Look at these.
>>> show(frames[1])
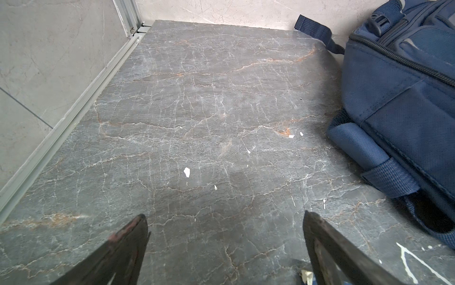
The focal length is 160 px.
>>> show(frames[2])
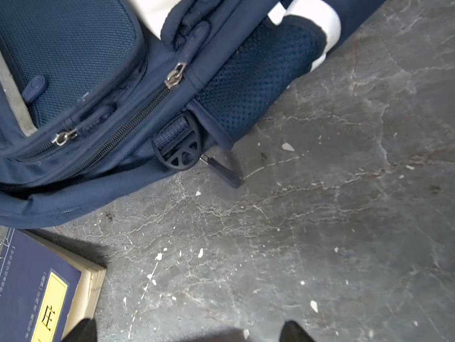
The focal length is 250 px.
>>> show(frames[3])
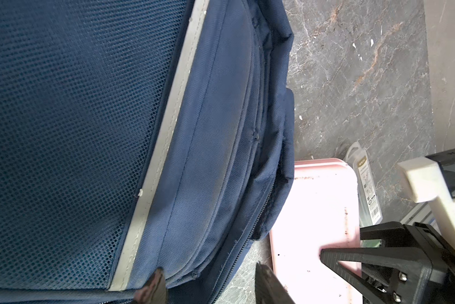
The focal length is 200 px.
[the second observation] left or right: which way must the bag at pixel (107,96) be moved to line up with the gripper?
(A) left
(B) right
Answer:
B
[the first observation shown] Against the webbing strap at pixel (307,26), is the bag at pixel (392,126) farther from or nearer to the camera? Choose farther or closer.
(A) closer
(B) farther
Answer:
A
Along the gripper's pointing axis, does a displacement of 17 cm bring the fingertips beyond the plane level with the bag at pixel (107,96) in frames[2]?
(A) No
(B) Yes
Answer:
B
